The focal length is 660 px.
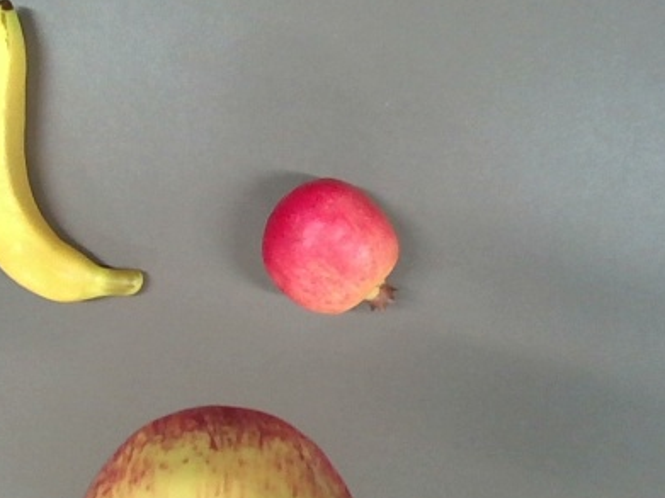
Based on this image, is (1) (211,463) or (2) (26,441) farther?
(2) (26,441)

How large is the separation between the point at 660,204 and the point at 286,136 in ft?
0.78

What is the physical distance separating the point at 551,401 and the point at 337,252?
0.20 m

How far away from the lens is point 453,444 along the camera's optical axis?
1.510 ft

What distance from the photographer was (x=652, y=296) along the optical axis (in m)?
0.45

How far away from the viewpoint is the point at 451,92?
42.2 centimetres

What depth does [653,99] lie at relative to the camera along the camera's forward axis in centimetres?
42.8

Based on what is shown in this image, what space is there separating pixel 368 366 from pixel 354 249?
0.385ft

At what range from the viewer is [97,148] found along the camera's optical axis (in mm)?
419

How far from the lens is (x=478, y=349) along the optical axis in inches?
17.70

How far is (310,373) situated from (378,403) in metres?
0.05

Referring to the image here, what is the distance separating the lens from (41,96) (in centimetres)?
41.2

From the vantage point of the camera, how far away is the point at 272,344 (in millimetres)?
445

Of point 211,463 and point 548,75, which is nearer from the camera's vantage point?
point 211,463

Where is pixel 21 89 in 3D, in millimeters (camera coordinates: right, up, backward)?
(-190, 98, -393)

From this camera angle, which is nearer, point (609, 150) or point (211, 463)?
point (211, 463)

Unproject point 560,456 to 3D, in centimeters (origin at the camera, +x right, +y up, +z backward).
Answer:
(15.7, -14.5, -46.4)
